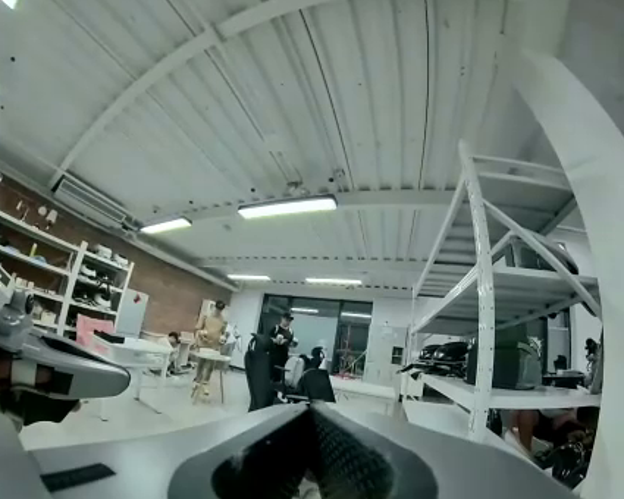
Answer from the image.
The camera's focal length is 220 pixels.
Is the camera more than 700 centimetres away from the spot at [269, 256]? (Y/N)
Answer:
N
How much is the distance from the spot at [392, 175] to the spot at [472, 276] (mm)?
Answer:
1829 millimetres
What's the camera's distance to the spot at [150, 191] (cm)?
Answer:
303.1 centimetres
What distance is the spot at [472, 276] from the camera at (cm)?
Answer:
67.8 centimetres
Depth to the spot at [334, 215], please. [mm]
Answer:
3110 millimetres
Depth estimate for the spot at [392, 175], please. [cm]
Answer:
226.5 centimetres
